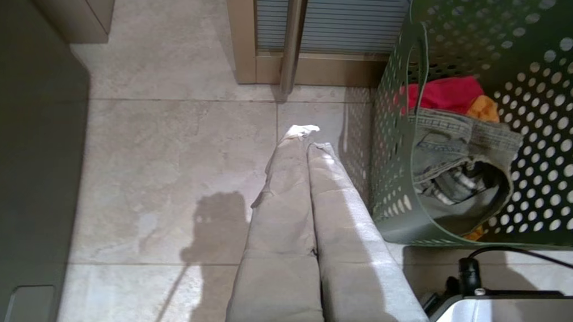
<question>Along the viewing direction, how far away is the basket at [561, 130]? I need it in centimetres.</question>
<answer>59 cm</answer>
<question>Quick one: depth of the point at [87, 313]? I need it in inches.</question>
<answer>27 in</answer>
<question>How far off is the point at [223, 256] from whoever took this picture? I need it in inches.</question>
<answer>28 in</answer>
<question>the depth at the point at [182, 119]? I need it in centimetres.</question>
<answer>82 cm</answer>
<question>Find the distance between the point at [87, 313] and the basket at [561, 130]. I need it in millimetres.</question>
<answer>884 mm</answer>
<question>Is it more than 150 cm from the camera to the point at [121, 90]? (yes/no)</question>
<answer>no</answer>
